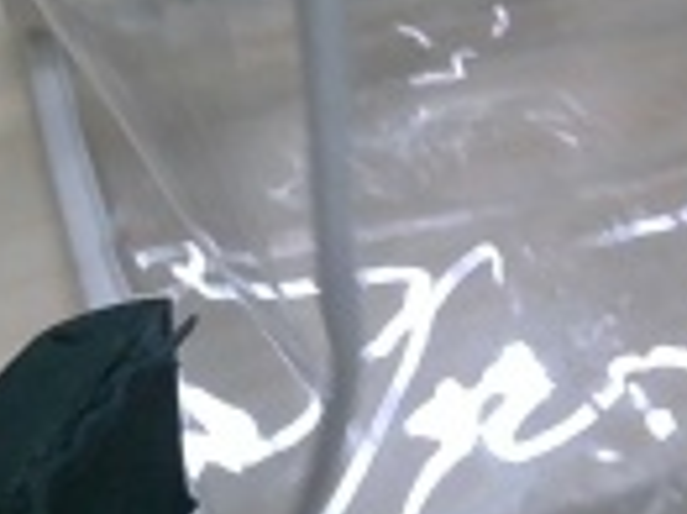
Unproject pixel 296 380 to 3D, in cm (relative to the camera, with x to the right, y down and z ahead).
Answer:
(-1.0, 2.8, 26.3)

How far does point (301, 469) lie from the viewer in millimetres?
249

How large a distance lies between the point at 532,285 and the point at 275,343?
65 mm

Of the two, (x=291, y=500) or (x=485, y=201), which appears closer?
(x=291, y=500)

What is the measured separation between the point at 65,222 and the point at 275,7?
94 mm

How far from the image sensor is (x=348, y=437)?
0.829ft

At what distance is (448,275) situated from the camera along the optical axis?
0.28 m

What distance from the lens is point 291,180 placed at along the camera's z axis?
0.30 meters

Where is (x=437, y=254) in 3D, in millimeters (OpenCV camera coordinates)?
(24, -1, 285)

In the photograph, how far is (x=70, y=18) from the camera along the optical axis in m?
0.34

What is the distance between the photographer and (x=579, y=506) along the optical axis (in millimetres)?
244

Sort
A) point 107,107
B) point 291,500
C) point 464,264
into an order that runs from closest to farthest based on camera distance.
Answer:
point 291,500
point 464,264
point 107,107

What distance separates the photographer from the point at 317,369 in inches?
10.39

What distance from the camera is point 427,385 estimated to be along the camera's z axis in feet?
0.86

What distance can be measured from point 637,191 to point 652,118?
28 millimetres

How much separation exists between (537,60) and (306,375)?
12.5 centimetres

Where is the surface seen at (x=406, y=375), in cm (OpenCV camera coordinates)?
(1.5, 2.7, 26.4)

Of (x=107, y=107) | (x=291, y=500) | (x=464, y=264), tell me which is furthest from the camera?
(x=107, y=107)

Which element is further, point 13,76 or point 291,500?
point 13,76

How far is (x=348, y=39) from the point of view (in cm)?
33.4

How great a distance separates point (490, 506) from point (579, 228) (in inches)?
3.29

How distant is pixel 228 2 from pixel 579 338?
5.79 inches
